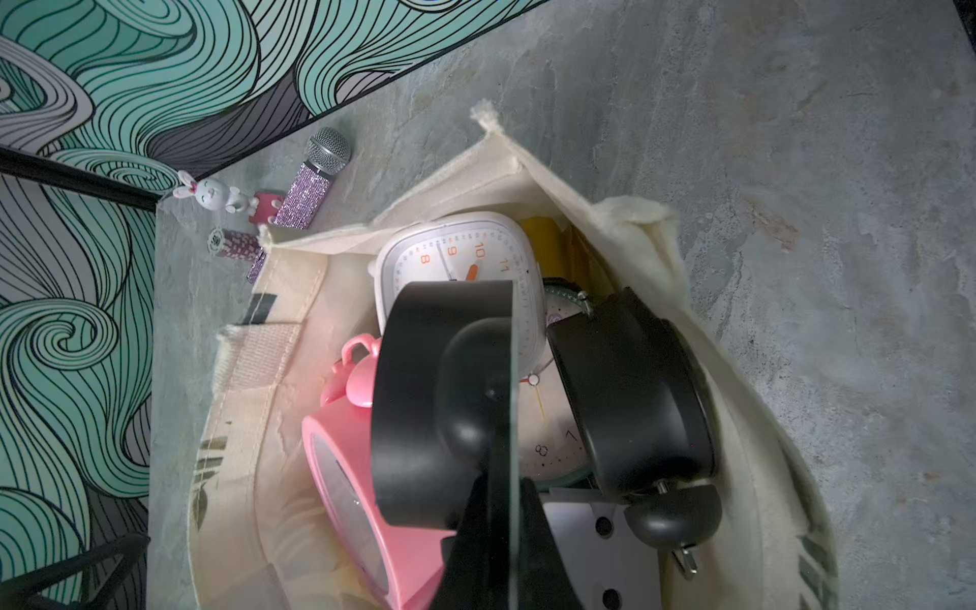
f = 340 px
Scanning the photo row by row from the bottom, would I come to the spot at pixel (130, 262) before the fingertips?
No.
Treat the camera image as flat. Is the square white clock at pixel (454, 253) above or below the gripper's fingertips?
Above.
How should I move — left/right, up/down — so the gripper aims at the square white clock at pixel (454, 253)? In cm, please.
Left 2.5 cm, up 2.4 cm.
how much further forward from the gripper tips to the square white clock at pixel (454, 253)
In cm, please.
12.0 cm.
